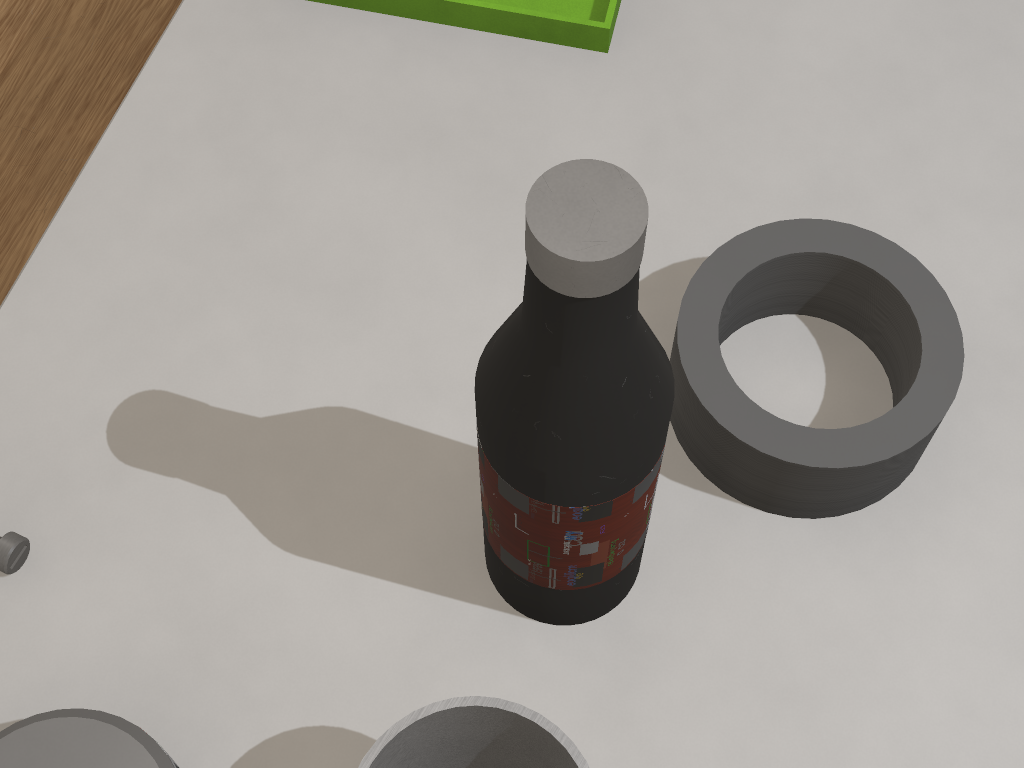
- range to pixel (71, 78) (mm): 1427
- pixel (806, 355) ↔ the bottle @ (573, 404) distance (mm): 221
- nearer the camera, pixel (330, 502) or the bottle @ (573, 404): bottle @ (573, 404)
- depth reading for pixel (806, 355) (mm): 599
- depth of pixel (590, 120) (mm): 655
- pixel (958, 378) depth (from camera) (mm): 540
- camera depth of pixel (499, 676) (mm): 538
